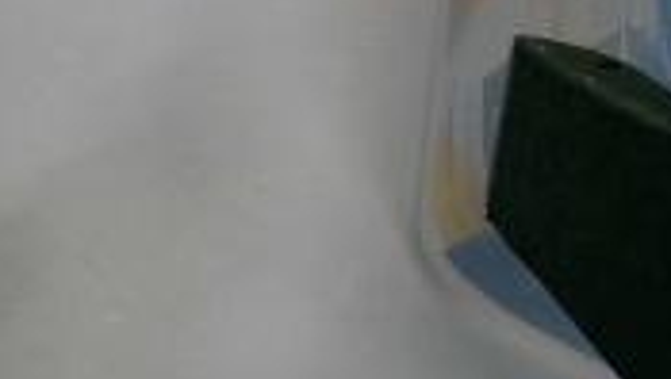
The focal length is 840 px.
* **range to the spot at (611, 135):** 9.6 cm
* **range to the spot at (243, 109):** 17.2 cm
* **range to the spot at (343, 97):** 19.0 cm
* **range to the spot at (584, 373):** 19.2 cm
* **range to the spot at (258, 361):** 14.9 cm
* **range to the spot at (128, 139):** 15.3 cm
